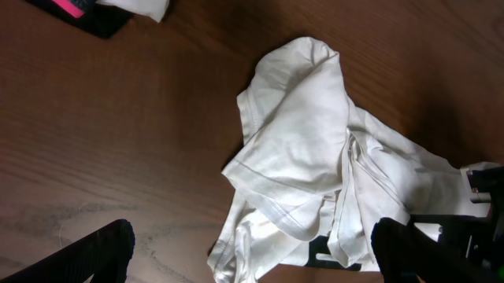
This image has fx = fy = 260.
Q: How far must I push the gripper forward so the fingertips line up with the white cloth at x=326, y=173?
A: The white cloth at x=326, y=173 is 19.6cm ahead.
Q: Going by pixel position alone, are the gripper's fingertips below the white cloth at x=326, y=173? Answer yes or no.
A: Yes.
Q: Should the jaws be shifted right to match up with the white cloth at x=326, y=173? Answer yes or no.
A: yes
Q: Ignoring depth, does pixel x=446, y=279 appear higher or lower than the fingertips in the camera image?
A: In the camera image, pixel x=446, y=279 appears lower than the fingertips.
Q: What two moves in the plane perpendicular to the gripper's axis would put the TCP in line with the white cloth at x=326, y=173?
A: It's 8.9cm right and 10.1cm down.
